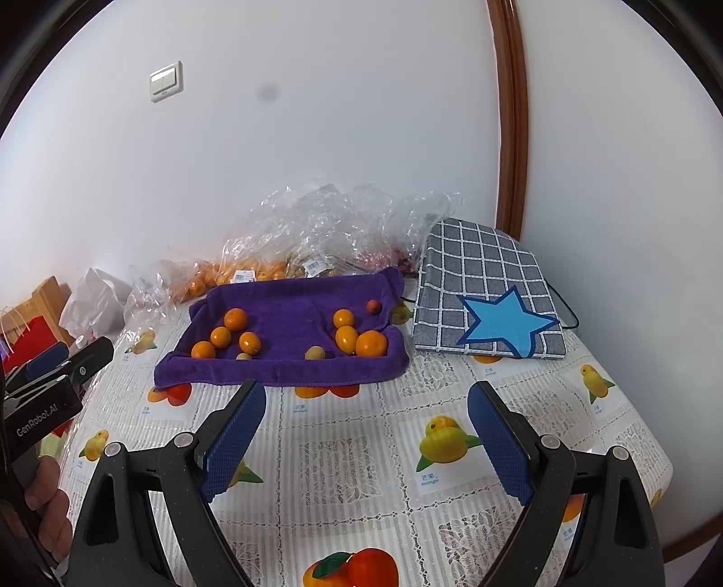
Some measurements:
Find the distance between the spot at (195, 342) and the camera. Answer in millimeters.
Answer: It's roughly 392 millimeters from the lens.
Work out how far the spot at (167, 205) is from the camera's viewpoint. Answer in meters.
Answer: Its depth is about 0.526 meters.
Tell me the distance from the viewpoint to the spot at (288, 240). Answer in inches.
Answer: It's roughly 22.6 inches from the lens.
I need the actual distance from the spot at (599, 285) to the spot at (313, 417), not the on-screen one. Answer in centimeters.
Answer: That's roughly 54.5 centimeters.
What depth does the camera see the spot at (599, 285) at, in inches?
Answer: The camera is 15.5 inches from the spot at (599, 285).
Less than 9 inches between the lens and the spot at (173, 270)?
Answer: Nope.
